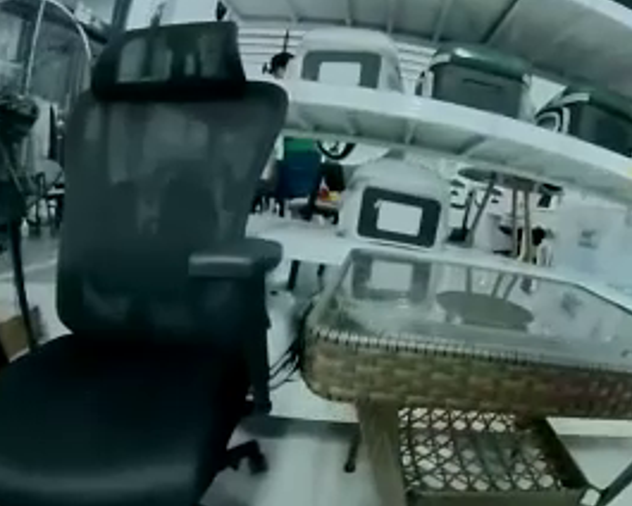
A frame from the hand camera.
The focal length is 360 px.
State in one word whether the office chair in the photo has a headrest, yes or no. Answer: Yes
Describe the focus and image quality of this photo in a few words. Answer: Blurry, low resolution, with a greenish tint
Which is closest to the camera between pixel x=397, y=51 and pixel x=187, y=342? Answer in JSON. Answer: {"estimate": "pixel x=187, y=342"}
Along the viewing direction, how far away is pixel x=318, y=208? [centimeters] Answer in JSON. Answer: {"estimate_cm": 186.7}
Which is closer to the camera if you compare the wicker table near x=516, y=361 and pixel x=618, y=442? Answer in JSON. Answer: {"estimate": "wicker table near x=516, y=361"}
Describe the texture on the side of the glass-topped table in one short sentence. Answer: The side of the table has a woven, wicker-like texture.
